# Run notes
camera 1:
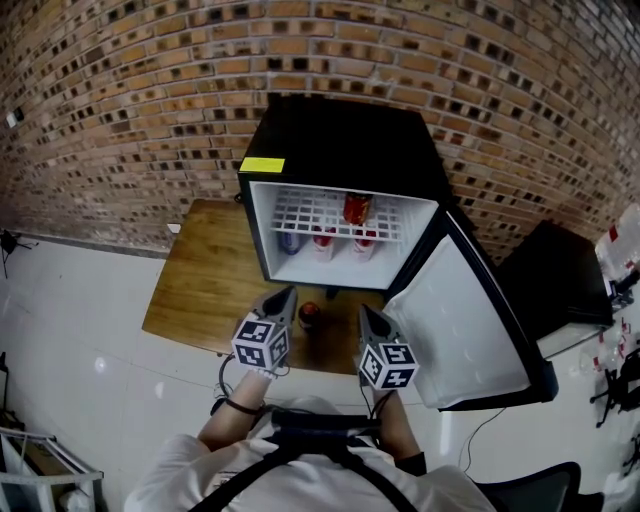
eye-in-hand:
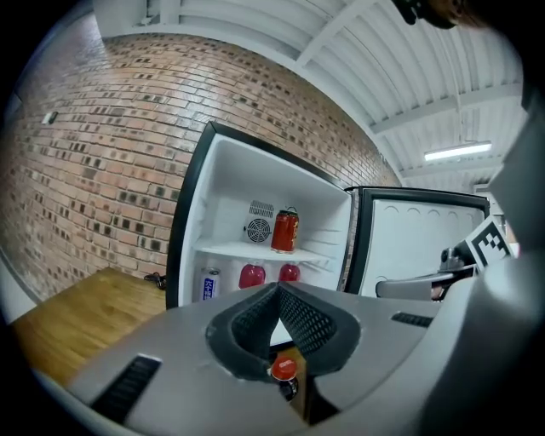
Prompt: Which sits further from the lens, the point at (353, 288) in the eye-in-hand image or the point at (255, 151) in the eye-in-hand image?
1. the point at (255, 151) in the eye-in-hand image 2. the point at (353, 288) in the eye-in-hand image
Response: 2

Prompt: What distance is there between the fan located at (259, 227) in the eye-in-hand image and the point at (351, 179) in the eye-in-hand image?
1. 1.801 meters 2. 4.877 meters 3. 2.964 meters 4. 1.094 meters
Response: 4

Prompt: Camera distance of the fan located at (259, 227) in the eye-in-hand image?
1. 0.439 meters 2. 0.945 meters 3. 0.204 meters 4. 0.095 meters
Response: 1

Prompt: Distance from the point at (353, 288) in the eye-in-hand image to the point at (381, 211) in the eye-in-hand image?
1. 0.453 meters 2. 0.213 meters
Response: 2

